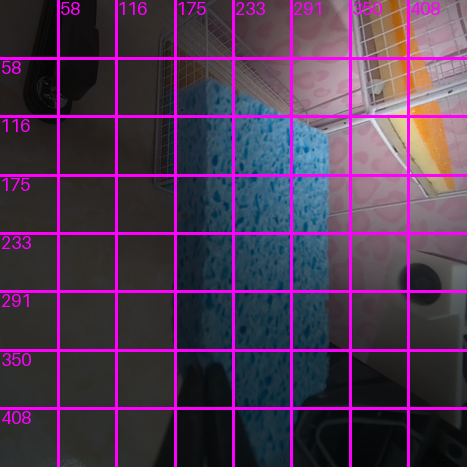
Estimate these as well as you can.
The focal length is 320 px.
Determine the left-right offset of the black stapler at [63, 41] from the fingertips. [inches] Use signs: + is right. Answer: -4.5
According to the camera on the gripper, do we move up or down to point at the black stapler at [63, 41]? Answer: up
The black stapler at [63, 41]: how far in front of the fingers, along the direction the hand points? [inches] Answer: 9.2
